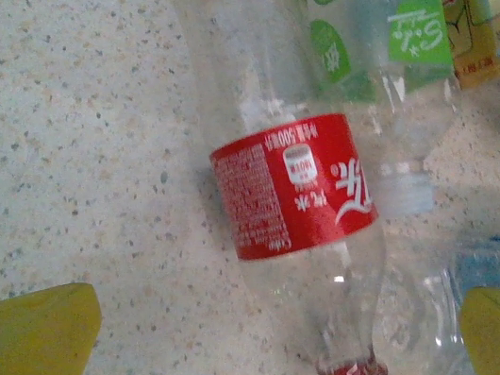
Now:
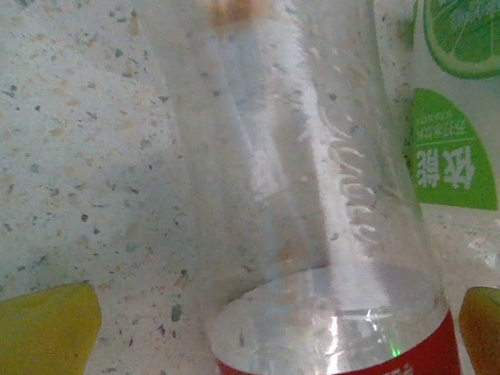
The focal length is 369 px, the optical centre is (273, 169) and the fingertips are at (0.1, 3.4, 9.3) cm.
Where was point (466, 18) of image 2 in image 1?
out of view
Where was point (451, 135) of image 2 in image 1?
[327, 41]
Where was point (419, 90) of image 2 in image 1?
[312, 22]
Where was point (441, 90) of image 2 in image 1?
[320, 16]
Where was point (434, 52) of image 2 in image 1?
out of view
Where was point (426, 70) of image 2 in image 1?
[313, 8]
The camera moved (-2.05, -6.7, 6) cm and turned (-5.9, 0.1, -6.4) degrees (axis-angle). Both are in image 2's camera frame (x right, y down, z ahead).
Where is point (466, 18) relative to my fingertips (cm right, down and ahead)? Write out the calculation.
Match in image 1: out of view, so can't triangulate
Depth ≈ 10.5 cm
Right of the camera = (x − centre x) × depth / focal length = (466 − 273) × 10.5 / 369 = 5.5 cm
Down from the camera = (y − centre y) × depth / focal length = (18 − 169) × 10.5 / 369 = -4.3 cm
From the fingertips = (right, down, depth) − fingertips = (5.5, -4.3, 10.5) − (0.1, 3.4, 9.3) = (5.4, -7.7, 1.2) cm
Between the fingers? no
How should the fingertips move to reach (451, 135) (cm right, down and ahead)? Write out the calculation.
Match in image 1: (327, 41)
Lens distortion: small
With the camera's turn undone = (327, 41) rotated by (5.9, -0.1, 6.4) degrees = (345, 4)
Disparity in y = 4 − 135 = -131 px
Pixels from centre = 4 − 169 = -165 px
Depth = (focal length × move down − pixels from centre × move ahead) / disparity = (369 × (-6.7) − (-165) × 6) / (-131) = (-2472.3 − (-990)) / (-131) = -1482.3 / (-131) = 11.3 cm
Right of the camera = (x − centre x) × depth / focal length = (451 − 273) × 11.3 / 369 = 5.5 cm
Down from the camera = (y − centre y) × depth / focal length = (135 − 169) × 11.3 / 369 = -1.0 cm
From the fingertips = (right, down, depth) − fingertips = (5.5, -1.0, 11.3) − (0.1, 3.4, 9.3) = (5.4, -4.4, 2.0) cm
Between the fingers? no
